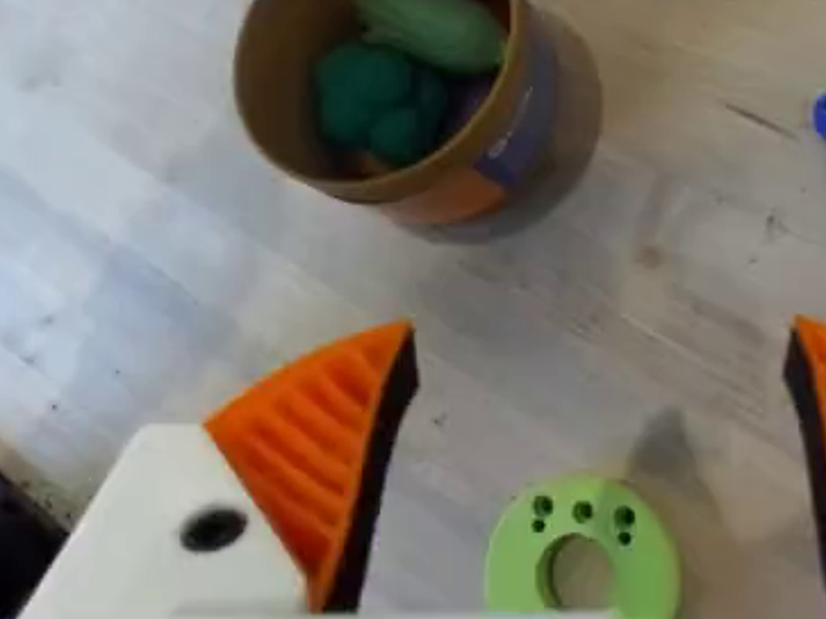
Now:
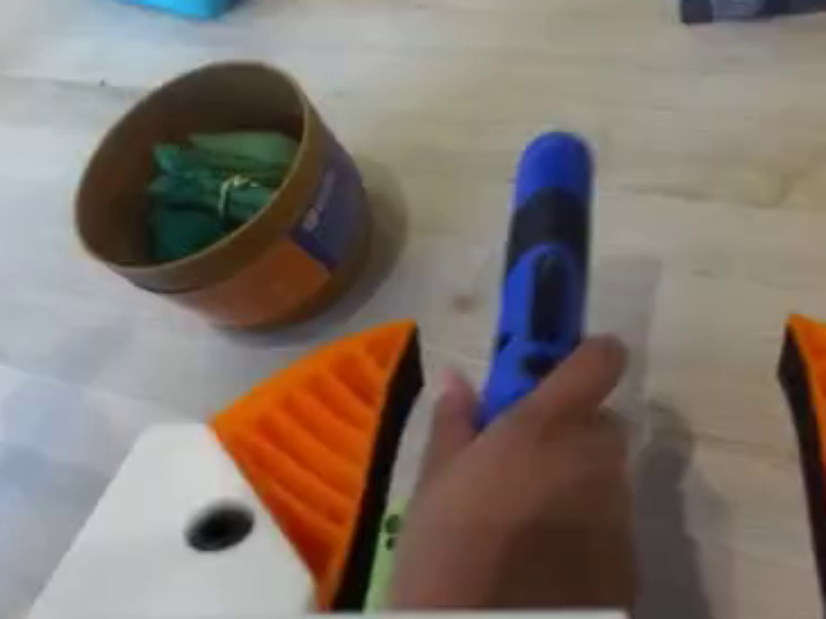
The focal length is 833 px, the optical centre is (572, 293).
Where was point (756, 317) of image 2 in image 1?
[758, 508]
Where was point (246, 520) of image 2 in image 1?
on the gripper
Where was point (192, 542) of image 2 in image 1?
on the gripper
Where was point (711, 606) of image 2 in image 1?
out of view
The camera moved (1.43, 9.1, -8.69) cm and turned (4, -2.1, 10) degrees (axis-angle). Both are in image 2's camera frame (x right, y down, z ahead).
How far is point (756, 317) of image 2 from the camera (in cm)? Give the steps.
Same point in image 1: (758, 508)
Lens distortion: small
Corrected for the turn = (758, 508) rotated by (-4, 2.1, -10) degrees = (835, 534)
Shift in y = 534 - 317 = 217 px
Pixels from centre = 534 - 293 = 241 px
Depth = (focal length × move down - pixels from centre × move ahead) / shift = (833 × 9.1 - 241 × (-8.69)) / 217 = (7580.3 - (-2094.29)) / 217 = 9674.59 / 217 = 44.6 cm
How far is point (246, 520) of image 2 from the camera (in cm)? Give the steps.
Same point in image 1: it moves with the camera, so can't triangulate
Estimated depth ≈ 12.3 cm
